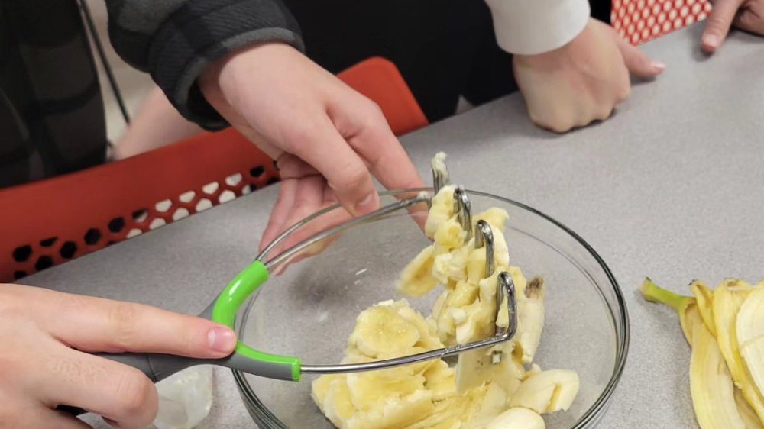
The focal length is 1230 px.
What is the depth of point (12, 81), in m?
0.871
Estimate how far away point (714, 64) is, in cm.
94.5
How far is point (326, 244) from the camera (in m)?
0.730
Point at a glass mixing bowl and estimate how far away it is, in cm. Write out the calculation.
Position in the image: (373, 279)
Edge pixels: (233, 372), (626, 325)
Apparent size = sqrt((626 - 233)^2 + (372 - 325)^2) = 396 px
True size: about 22.5 cm
Depth = focal length * true size / apparent size = 1230 * 22.5 / 396 = 69.9 cm
